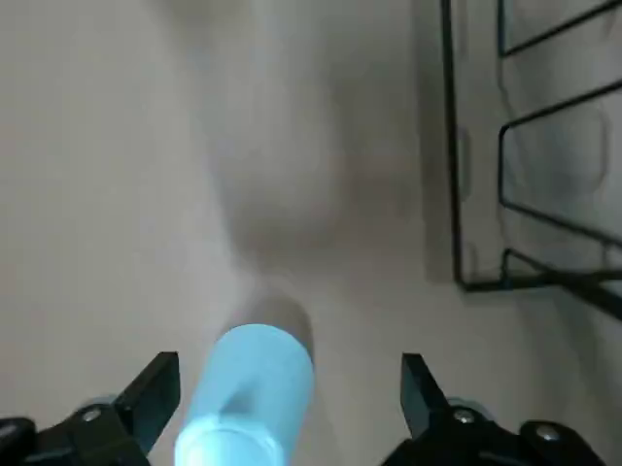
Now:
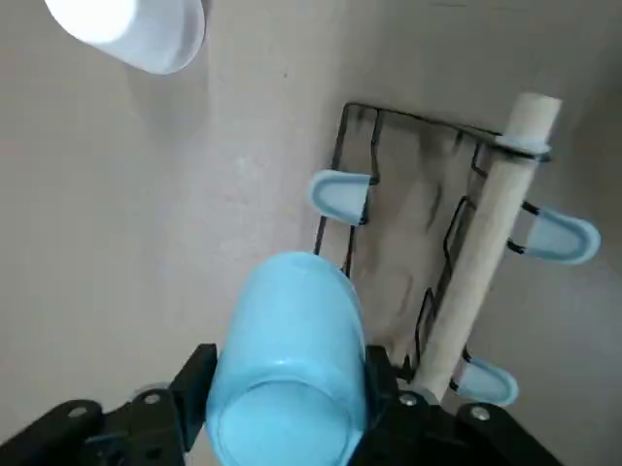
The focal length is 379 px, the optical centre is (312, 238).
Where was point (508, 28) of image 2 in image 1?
out of view
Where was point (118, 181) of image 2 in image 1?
[146, 125]
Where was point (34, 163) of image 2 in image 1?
[31, 141]
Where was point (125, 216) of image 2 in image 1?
[167, 174]
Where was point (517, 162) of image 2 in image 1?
moved
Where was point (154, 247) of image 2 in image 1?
[216, 206]
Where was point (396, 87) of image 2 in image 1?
out of view
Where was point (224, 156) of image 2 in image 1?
[281, 36]
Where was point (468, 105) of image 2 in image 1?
out of view
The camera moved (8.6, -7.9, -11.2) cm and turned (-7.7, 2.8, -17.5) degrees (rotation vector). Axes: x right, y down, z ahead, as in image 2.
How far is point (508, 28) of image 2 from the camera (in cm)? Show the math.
Match in image 1: out of view, so can't triangulate
Estimated depth ≈ 26.5 cm
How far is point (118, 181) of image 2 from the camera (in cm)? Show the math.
Match in image 1: (146, 125)
Lens distortion: small
With the camera's turn undone = (146, 125) rotated by (7.7, -2.8, 17.5) degrees = (166, 12)
Disparity in y = 12 - 181 = -169 px
Pixels from centre = 12 - 238 = -226 px
Depth = (focal length · move down - pixels from centre · move ahead) / disparity = (379 · (-7.9) - (-226) · (-11.2)) / (-169) = (-2994.1 - 2531.2) / (-169) = -5525.3 / (-169) = 32.7 cm
